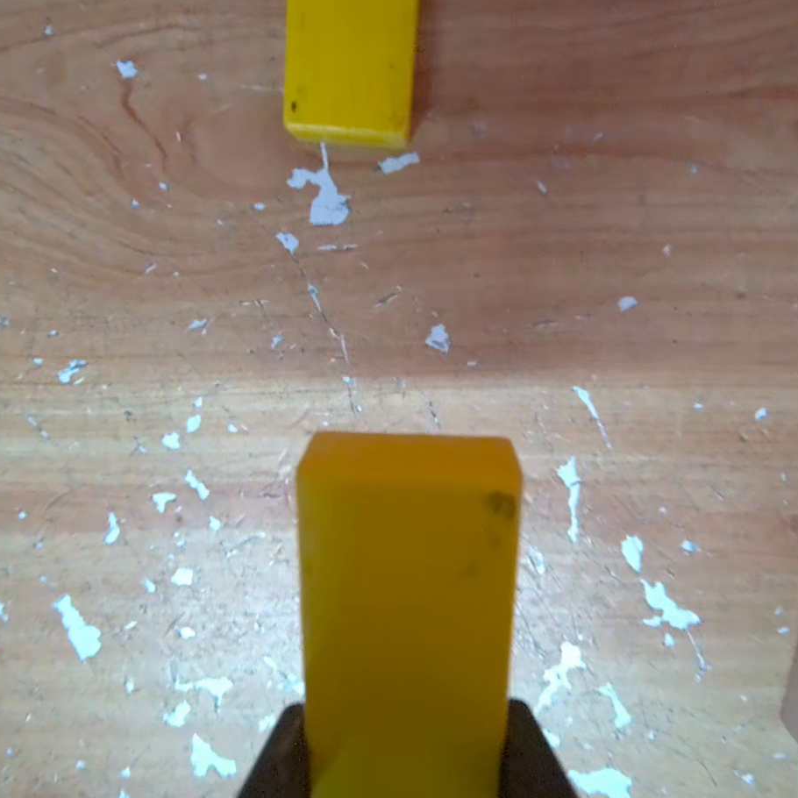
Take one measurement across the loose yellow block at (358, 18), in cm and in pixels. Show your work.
Physical size: about 3.0 cm
Edge pixels: (286, 18), (419, 18)
Size in the image = 419 - 286 = 133 px
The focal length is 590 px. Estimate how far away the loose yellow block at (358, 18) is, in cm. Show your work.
Distance = focal length * physical size / size in the image = 590 * 3.0 / 133 = 13.3 cm
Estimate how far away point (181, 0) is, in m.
0.144
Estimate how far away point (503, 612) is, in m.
0.075
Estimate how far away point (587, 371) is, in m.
0.159
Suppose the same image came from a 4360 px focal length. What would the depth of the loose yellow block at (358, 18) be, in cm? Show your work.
Distance = focal length * physical size / size in the image = 4360 * 3.0 / 133 = 98.3 cm
